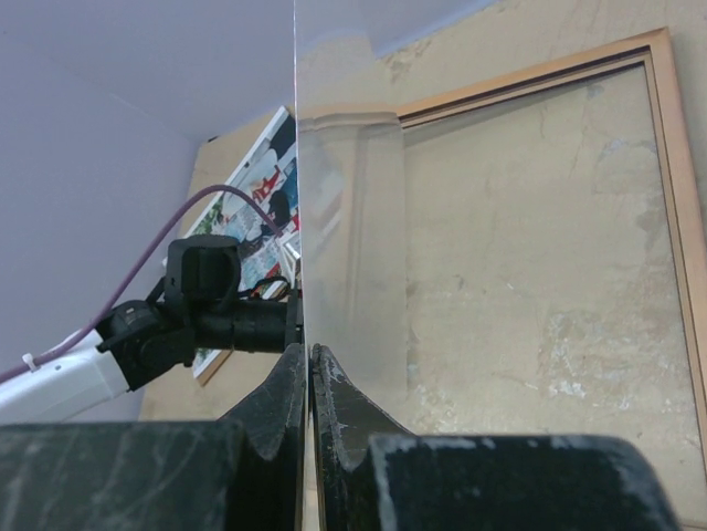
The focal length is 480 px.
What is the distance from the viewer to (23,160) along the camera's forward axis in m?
0.76

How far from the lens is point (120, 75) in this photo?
2.760ft

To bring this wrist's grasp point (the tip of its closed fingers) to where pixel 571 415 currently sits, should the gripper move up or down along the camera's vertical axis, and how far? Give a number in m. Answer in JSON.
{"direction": "down", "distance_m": 0.100}

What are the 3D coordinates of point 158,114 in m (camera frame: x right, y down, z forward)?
(-0.396, -0.306, 0.946)

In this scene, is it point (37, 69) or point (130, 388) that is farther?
point (37, 69)

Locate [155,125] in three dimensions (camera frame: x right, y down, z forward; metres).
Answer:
(-0.409, -0.288, 0.959)

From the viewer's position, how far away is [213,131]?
98.4 cm

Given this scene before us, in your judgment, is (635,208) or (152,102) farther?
(152,102)

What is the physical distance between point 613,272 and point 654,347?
71mm

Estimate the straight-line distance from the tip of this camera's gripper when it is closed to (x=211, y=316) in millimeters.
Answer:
356

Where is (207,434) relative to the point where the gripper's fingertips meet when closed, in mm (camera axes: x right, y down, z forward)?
(3, -16, -115)

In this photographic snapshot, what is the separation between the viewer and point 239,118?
936mm

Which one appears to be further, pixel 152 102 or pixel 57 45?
pixel 152 102

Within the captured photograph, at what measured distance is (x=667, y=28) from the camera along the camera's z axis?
0.47 meters

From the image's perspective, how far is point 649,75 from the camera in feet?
1.55

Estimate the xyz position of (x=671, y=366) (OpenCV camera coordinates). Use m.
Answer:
(0.247, 0.079, 0.389)

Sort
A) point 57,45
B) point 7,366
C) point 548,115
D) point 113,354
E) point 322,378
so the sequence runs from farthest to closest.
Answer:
point 57,45 → point 7,366 → point 548,115 → point 113,354 → point 322,378

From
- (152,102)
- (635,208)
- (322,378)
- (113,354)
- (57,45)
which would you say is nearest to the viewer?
(322,378)

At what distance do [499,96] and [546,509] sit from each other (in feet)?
1.97

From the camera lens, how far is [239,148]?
0.92 metres

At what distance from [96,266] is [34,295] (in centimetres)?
11.5

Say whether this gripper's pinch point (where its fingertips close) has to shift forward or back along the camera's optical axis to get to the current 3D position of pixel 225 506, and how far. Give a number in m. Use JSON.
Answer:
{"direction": "back", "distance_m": 0.116}

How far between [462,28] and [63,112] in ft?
2.24

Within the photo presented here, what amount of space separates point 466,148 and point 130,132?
0.68 m

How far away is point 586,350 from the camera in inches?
16.93

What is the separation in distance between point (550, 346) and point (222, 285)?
1.035 ft

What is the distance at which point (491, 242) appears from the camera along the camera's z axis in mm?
519
